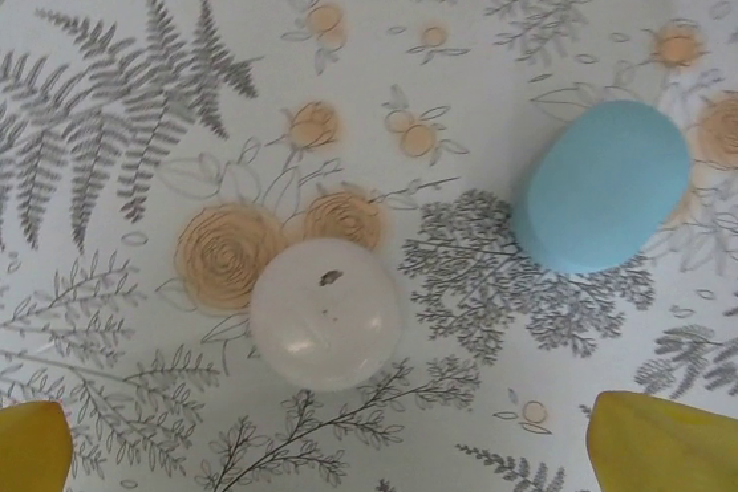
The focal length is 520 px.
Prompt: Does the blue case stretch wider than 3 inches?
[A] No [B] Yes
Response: A

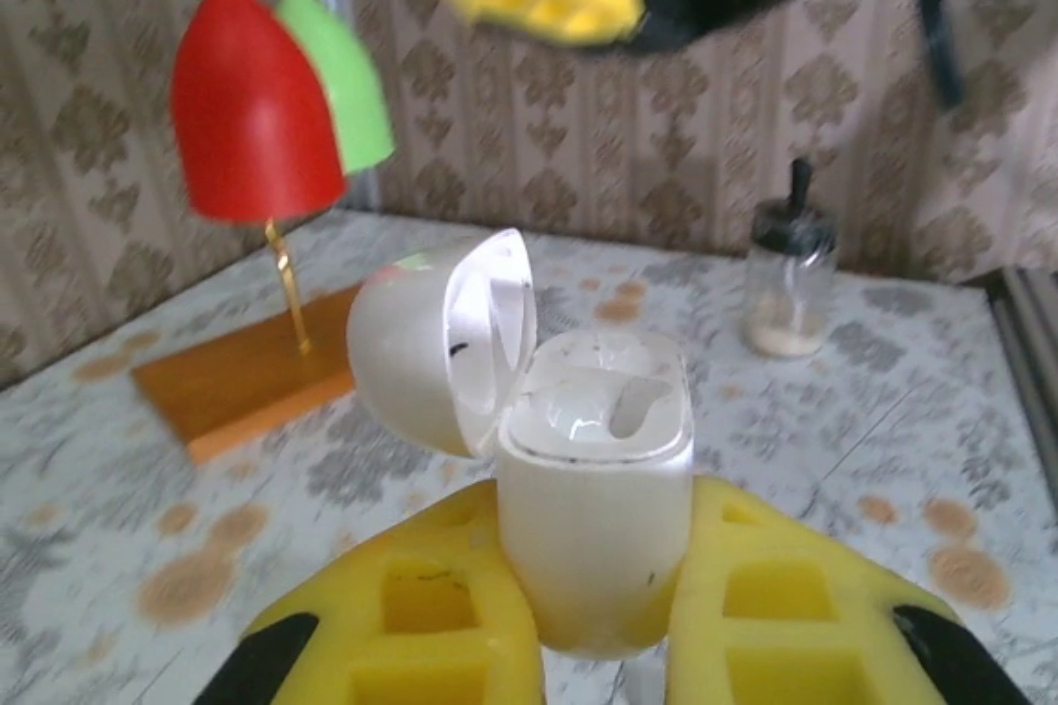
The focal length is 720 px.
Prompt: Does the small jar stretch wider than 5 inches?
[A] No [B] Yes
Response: A

